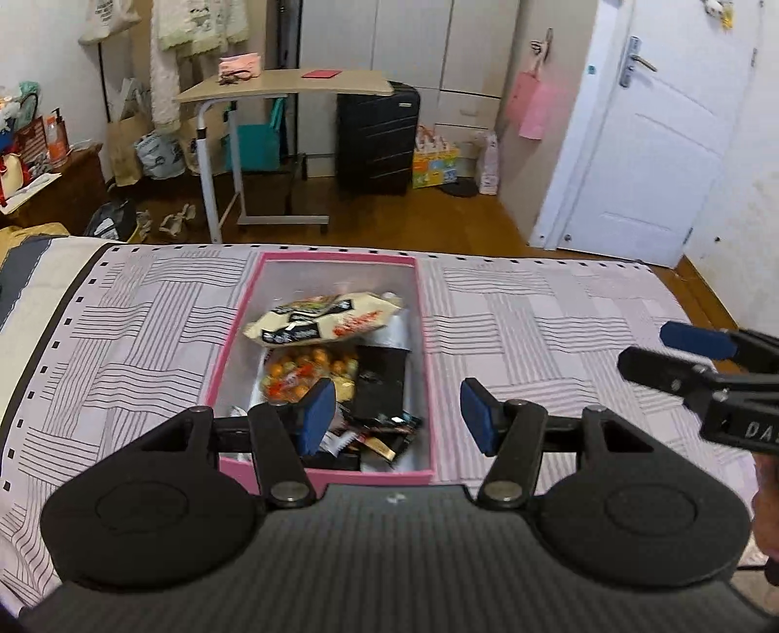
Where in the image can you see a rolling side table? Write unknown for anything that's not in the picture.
287,85
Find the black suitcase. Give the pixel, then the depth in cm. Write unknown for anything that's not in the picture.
378,141, 150.8 cm
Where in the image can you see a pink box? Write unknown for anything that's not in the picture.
229,341
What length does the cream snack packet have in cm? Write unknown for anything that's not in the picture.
17.3
